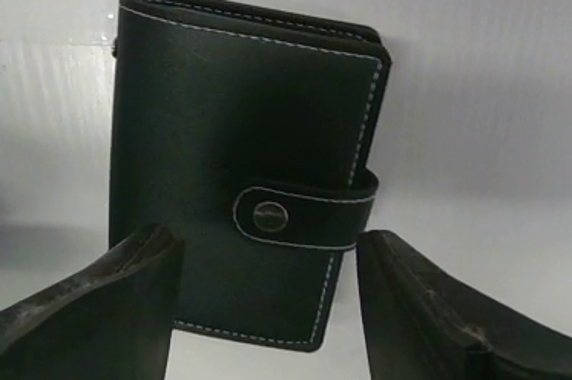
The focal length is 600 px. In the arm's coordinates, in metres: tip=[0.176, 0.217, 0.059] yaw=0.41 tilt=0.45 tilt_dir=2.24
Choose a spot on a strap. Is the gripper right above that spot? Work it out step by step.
Strap: pixel (278, 213)
Going straight down, the gripper lands at: (288, 193)
Offset right in the picture ≈ -0.003 m
Offset up in the picture ≈ -0.006 m
Picture right, in the arm's axes = (cos(yaw), sin(yaw)) = (cos(0.41), sin(0.41)) = (0.917, 0.399)
Picture up, in the arm's axes = (-sin(yaw), cos(yaw)) = (-0.399, 0.917)
Move = offset right × picture right + offset up × picture up = -0.003 × (0.917, 0.399) + (-0.006) × (-0.399, 0.917) = (0.000, -0.007) m
Target = tip + move = (0.176, 0.217) + (0.000, -0.007) = (0.176, 0.210) m
Distance to move = √(0.000² + (-0.007)²) = 0.007 m
Lined up (within 0.02 m)? 0.007 < 0.02, so yes
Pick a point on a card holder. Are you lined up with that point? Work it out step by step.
Card holder: pixel (247, 103)
Going straight down, the gripper lands at: (288, 193)
Offset right in the picture ≈ -0.011 m
Offset up in the picture ≈ 0.027 m
Picture right, in the arm's axes = (cos(yaw), sin(yaw)) = (cos(0.41), sin(0.41)) = (0.917, 0.399)
Picture up, in the arm's axes = (-sin(yaw), cos(yaw)) = (-0.399, 0.917)
Move = offset right × picture right + offset up × picture up = -0.011 × (0.917, 0.399) + 0.027 × (-0.399, 0.917) = (-0.021, 0.020) m
Target = tip + move = (0.176, 0.217) + (-0.021, 0.020) = (0.155, 0.237) m
Distance to move = √((-0.021)² + 0.020²) = 0.029 m
Lined up (within 0.02 m)? 0.029 ≥ 0.02, so no
